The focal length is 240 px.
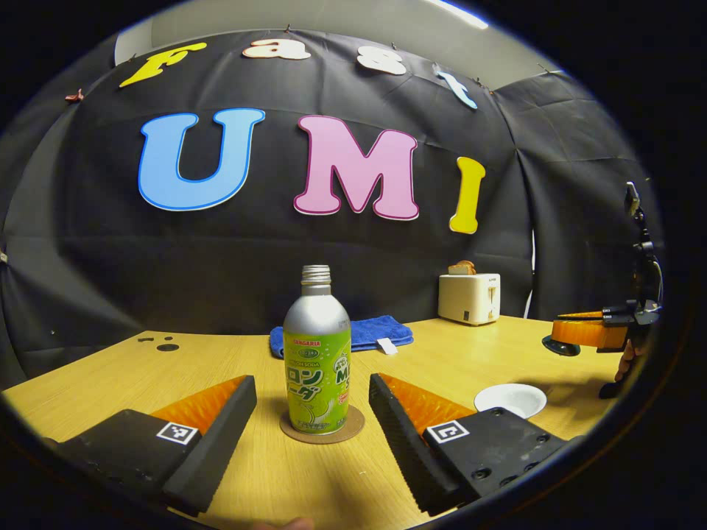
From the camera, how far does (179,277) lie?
404 millimetres

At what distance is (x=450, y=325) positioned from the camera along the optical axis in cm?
63.1

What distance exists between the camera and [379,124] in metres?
0.52

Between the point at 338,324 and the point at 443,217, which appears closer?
the point at 338,324

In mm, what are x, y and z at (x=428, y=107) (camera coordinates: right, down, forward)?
(281, -580, 584)

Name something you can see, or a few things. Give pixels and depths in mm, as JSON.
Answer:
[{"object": "coaster", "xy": [323, 438], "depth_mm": 166}]

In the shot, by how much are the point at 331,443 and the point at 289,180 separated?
1.667 feet

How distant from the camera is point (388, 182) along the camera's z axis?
54.7 cm

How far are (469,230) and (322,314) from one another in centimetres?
71.5

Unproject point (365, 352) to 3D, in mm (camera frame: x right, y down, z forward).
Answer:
(30, 198, 446)

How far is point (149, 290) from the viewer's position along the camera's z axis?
376mm

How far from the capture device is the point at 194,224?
394mm

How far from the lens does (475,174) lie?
27.08 inches

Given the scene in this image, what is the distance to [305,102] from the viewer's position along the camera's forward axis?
0.44m

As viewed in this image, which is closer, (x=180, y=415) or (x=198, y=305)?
(x=180, y=415)

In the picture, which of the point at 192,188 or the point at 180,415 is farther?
the point at 192,188

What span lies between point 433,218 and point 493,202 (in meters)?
0.33

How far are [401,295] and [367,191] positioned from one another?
0.34 metres
